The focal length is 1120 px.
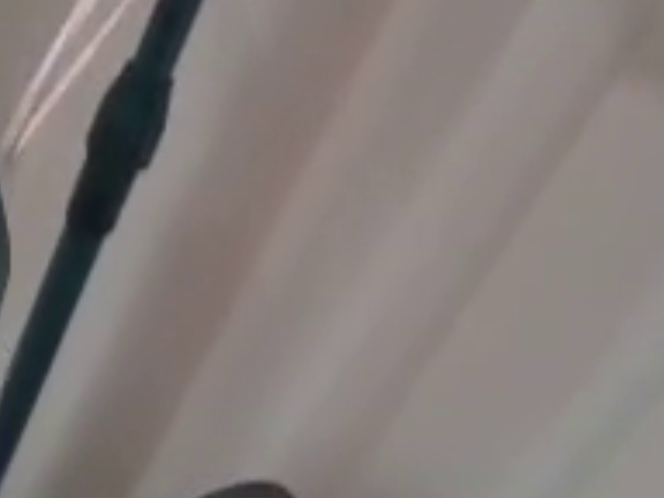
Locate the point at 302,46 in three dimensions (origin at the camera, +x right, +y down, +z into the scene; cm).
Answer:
(-1.9, -13.2, 73.4)

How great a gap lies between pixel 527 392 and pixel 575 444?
0.077 metres

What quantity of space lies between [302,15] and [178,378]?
343mm

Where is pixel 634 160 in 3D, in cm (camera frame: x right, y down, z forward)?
(21.4, -6.2, 78.9)

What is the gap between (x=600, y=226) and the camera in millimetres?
825

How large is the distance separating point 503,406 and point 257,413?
207 mm

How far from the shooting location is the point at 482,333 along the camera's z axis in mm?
895

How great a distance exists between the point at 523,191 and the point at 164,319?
29.6cm

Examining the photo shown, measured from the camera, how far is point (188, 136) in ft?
2.558

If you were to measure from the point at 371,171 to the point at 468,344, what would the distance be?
0.186 metres

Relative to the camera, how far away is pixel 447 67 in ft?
2.443

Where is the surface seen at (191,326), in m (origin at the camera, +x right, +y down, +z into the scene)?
(-0.110, 0.062, 0.886)

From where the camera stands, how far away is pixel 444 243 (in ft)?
2.753

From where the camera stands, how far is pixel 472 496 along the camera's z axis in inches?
39.69

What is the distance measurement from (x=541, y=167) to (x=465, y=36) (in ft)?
0.395

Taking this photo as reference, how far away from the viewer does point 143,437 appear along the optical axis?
3.177ft

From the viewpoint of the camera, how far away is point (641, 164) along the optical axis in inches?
31.13

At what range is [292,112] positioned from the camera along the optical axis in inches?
30.07
